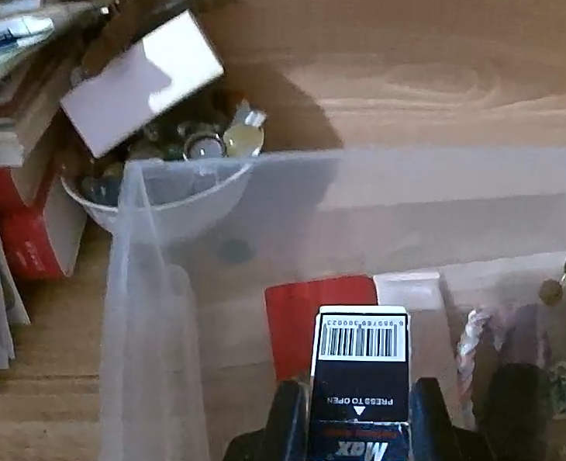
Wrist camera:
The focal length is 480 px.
[request] Seen from the camera, which is farther off, the point at (136, 7) or the point at (146, 393)?
[reply] the point at (136, 7)
[request] Which of these two is further from the camera: the point at (348, 255), the point at (153, 424)?
[reply] the point at (348, 255)
[request] From the viewpoint of this shot, is the point at (33, 81) under 100 millimetres away? Reply YES or NO.
[reply] NO
[request] how far between the point at (348, 255) and the point at (146, 393)
[reply] around 126 millimetres
[request] Work out how far the point at (431, 71) is from the camera's viewpoint.
[reply] around 286 millimetres
[request] What's the distance to the point at (182, 432) from the camera position?
[reply] around 164 millimetres
[request] How far from the point at (182, 432) is the point at (153, 424)?
[reply] around 37 millimetres
